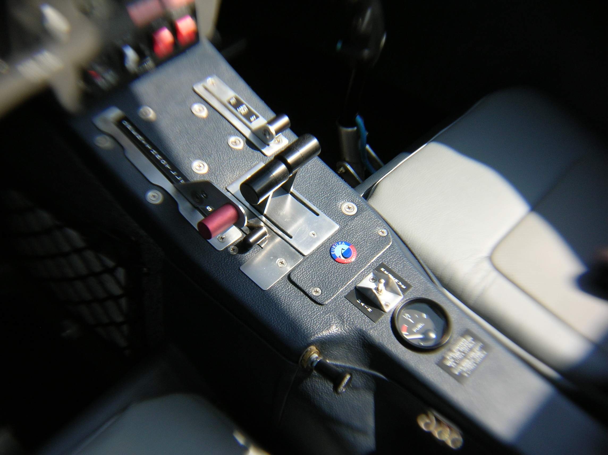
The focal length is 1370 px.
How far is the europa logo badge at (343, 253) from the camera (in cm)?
137.8
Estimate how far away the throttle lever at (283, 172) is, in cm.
136.1
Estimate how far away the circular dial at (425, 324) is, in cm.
134.5
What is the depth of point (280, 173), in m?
1.348
